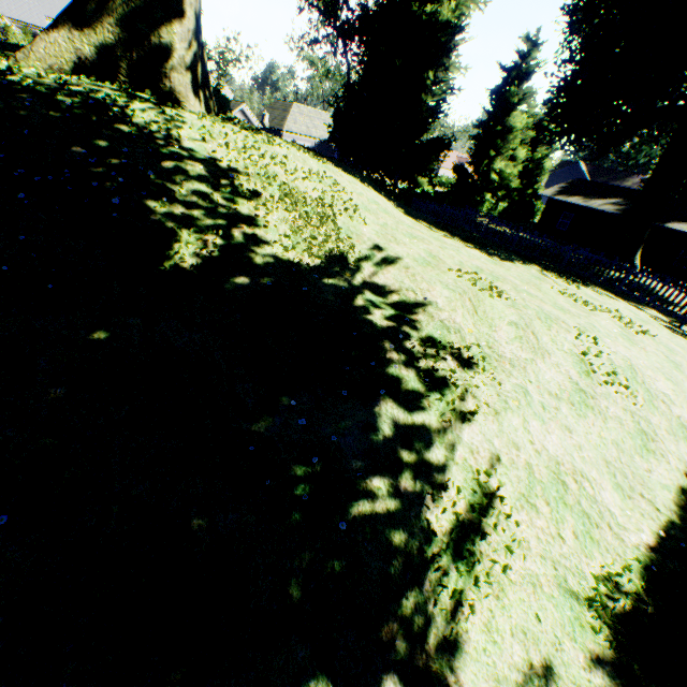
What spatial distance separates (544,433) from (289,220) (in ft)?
20.2

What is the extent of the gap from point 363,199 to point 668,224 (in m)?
30.5

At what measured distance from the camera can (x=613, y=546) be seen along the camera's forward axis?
4812mm

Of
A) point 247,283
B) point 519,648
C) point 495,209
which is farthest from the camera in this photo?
point 495,209

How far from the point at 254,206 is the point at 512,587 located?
749cm

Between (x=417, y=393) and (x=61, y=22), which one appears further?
(x=61, y=22)

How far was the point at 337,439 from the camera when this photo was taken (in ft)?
14.2

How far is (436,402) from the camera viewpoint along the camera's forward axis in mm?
5105

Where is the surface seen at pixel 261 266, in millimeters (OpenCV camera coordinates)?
(-1435, -1341, 6004)

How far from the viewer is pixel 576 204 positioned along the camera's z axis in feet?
104

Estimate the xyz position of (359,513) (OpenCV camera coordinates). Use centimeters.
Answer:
(17, 185, 374)

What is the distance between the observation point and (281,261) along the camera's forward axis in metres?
6.34

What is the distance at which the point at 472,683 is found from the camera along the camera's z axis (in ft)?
10.5

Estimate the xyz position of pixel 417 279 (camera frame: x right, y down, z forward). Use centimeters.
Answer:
(151, -131, 705)

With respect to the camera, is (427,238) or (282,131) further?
(282,131)

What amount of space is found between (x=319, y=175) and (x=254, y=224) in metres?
4.30

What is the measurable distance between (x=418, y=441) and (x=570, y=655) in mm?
2598

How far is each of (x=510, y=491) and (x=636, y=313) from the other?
11.5m

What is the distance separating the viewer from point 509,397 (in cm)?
556

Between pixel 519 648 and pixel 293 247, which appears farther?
pixel 293 247

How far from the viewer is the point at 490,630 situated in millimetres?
3541

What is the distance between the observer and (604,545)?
15.7ft

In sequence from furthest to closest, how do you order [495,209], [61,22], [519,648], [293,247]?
[495,209] > [61,22] > [293,247] > [519,648]
